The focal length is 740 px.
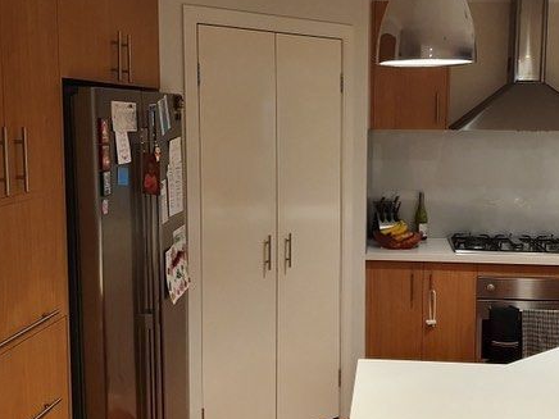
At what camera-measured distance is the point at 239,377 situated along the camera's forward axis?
3.62 meters

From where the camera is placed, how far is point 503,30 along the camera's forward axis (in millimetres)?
4333

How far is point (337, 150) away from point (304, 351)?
1049 mm

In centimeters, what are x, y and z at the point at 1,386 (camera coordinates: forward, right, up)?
(197, -70, -45)

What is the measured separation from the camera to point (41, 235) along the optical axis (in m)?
2.17

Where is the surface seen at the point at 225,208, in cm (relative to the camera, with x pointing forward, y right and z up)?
(347, -25, 1)

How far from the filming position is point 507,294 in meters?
4.03

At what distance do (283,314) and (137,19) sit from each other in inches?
62.6

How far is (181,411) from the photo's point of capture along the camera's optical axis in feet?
10.5

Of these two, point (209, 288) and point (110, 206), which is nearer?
point (110, 206)

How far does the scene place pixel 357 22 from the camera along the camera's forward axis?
12.4 feet

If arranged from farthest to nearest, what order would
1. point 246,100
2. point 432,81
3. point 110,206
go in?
1. point 432,81
2. point 246,100
3. point 110,206

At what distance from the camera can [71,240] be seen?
234 cm

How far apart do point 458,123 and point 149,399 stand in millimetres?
2403

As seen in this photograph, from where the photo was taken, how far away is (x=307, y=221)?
373 cm

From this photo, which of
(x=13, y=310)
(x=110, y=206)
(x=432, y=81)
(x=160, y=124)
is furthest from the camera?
(x=432, y=81)

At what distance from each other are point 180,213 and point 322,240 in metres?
0.93

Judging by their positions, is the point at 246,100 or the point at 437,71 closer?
the point at 246,100

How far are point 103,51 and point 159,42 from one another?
642mm

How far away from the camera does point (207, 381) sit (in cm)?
352

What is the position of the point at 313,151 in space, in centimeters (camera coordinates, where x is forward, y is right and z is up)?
(369, 17, 29)

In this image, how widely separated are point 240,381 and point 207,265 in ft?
2.03

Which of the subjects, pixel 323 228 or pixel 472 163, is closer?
pixel 323 228
